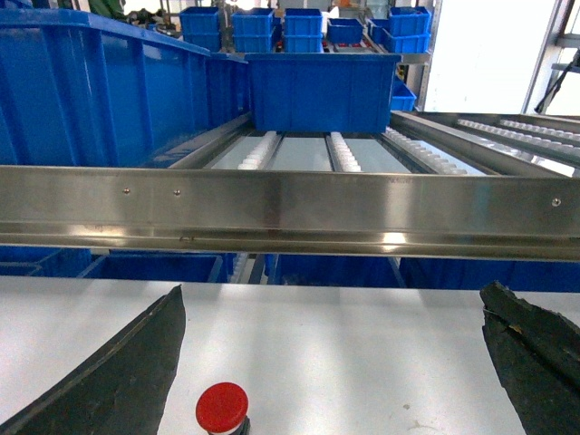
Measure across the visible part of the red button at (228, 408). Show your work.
Actual size ≈ 3.6 cm
Endpoints: (196, 408), (247, 408)
Apparent size = 247 − 196 = 51 px
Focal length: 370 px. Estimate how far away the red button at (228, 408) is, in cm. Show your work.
Distance = focal length × actual size / apparent size = 370 × 3.6 / 51 = 26.1 cm
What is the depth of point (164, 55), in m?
0.557
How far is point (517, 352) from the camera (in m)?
0.085
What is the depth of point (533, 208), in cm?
39.0
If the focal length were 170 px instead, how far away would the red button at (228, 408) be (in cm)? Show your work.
Distance = focal length × actual size / apparent size = 170 × 3.6 / 51 = 12.0 cm
